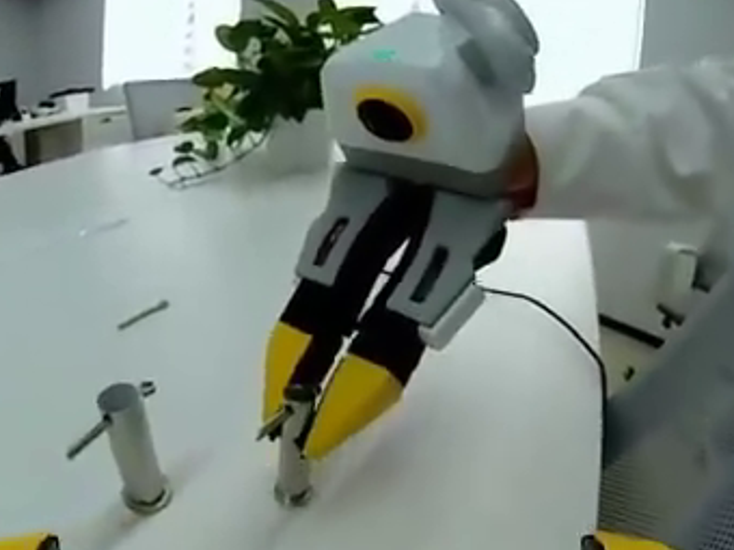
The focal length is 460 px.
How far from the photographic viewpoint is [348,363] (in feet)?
0.576

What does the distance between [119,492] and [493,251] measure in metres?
0.208

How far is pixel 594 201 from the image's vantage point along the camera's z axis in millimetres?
223

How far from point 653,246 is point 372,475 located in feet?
7.883

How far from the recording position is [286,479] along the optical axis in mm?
189

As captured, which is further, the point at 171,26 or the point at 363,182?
the point at 171,26

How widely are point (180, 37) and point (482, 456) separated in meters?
3.647

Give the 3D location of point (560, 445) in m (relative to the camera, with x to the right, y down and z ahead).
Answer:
(0.128, 0.105, 0.263)

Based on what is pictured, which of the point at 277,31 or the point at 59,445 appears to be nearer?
the point at 59,445

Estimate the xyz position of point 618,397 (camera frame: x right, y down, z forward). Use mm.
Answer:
(198, 87, 308)

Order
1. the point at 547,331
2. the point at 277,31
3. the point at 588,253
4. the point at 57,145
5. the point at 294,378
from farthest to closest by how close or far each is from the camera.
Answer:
1. the point at 57,145
2. the point at 277,31
3. the point at 588,253
4. the point at 547,331
5. the point at 294,378

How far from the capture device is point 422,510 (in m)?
0.206

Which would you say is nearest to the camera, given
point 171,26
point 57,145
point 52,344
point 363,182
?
point 363,182

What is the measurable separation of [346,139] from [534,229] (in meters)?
0.632

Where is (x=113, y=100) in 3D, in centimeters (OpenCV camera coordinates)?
(-217.2, -165.2, 342.1)

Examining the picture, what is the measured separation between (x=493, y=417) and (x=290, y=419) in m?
0.160

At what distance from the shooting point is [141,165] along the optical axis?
2.892 feet

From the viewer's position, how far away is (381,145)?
0.580 feet

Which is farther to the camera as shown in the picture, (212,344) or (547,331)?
(547,331)

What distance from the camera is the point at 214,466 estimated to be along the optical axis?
210 mm

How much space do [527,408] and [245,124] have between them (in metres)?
0.658

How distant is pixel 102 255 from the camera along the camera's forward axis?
433 millimetres

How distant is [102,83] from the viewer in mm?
3426
